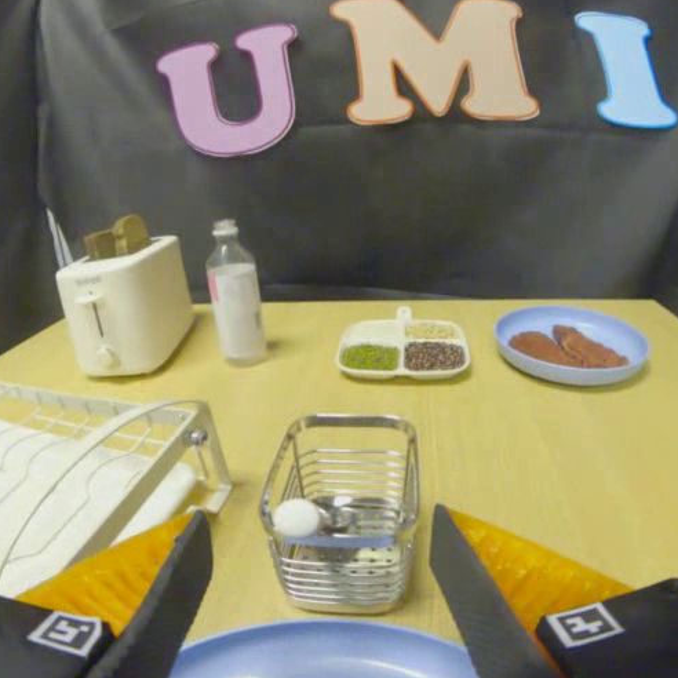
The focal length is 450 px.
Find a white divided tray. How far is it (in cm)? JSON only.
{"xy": [400, 331], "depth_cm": 59.4}
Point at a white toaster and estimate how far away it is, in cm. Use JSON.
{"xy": [124, 294], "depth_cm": 52.3}
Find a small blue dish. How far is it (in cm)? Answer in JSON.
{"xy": [533, 317], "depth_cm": 58.5}
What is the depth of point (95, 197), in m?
0.960
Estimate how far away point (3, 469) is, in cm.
35.7
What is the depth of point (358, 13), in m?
0.641
